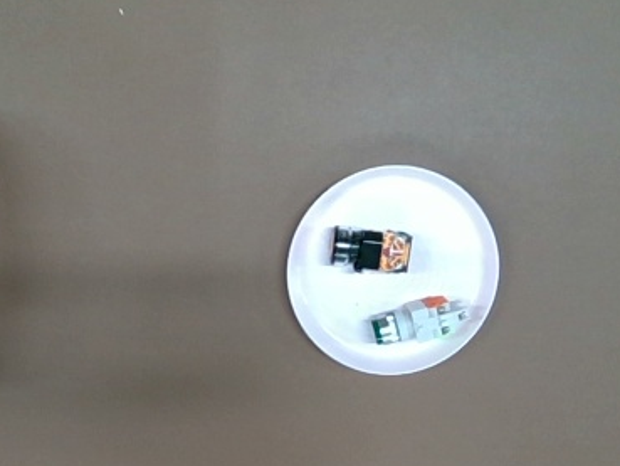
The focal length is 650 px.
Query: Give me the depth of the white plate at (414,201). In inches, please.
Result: I'd say 22.3 inches.
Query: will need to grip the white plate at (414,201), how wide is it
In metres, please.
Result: About 0.185 metres across.
